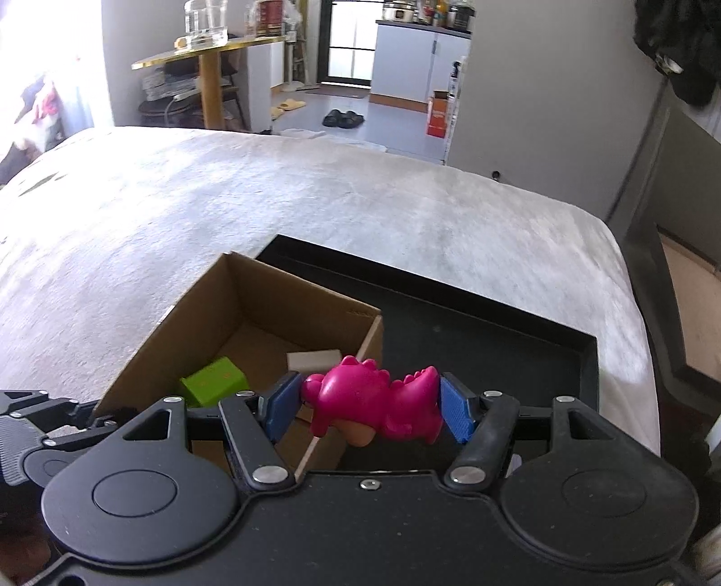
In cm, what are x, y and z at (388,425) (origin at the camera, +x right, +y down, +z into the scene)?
(0.7, 4.7, 11.7)

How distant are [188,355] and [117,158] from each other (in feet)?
2.493

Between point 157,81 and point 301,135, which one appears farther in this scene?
point 301,135

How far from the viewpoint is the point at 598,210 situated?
1.340 meters

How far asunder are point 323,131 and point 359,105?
70.0 cm

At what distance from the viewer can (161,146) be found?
2.228 ft

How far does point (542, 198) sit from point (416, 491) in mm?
677

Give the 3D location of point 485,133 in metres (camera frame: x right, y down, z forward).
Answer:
(0.514, -0.732, 1.314)

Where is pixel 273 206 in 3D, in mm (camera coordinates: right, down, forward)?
(-151, -144, 503)

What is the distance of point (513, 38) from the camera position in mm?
971

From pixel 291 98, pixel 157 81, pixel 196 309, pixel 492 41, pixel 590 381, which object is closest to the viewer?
pixel 196 309

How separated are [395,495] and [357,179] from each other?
58.9 cm

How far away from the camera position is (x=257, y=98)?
152.6 cm

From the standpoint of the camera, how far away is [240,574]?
0.033 m

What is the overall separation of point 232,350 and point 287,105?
235.0 cm

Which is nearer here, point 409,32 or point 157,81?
point 157,81

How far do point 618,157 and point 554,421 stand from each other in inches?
65.01

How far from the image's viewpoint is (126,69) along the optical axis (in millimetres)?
996

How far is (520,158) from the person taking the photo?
1333 millimetres

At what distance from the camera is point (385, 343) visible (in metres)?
0.333

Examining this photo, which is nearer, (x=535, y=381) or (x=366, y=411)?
(x=366, y=411)

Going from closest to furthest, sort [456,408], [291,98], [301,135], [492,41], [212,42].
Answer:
[456,408], [212,42], [492,41], [301,135], [291,98]

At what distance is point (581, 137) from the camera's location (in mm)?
1145
